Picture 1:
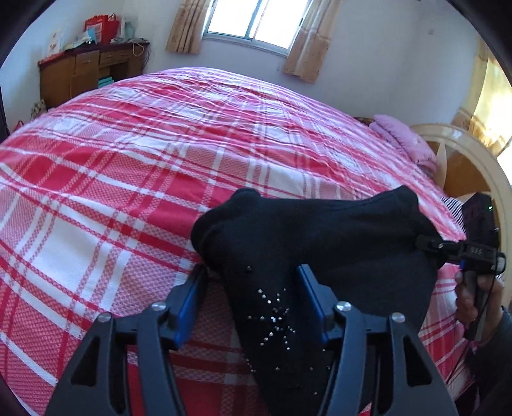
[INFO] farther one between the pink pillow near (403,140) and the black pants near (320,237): The pink pillow.
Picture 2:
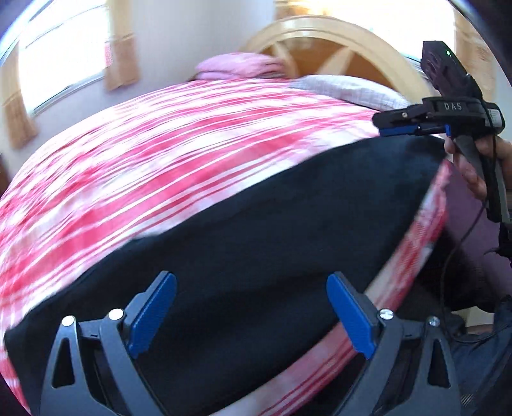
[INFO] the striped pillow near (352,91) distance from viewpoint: 0.606 m.
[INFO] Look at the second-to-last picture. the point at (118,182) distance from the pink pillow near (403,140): 1.429 m.
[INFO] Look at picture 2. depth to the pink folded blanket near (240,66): 0.929 m.
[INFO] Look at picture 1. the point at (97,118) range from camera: 0.187 m.
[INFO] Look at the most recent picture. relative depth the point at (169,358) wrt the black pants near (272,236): -0.066 m.
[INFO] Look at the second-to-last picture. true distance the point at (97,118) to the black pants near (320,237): 0.310 m.
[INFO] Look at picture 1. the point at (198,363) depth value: 0.080 m.
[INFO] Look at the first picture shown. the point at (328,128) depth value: 0.515 m.
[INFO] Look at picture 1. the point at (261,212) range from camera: 0.120 m.
